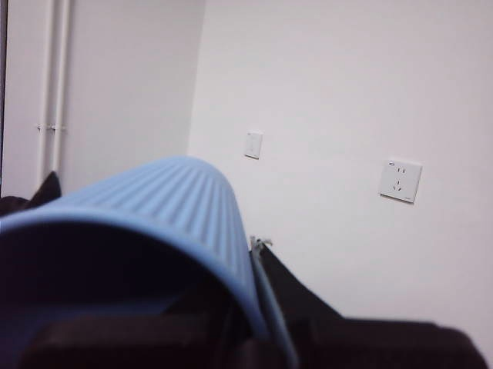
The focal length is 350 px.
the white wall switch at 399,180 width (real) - 80 millimeters.
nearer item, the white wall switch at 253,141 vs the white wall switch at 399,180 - The white wall switch at 399,180.
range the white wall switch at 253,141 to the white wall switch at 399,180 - 470 millimeters.
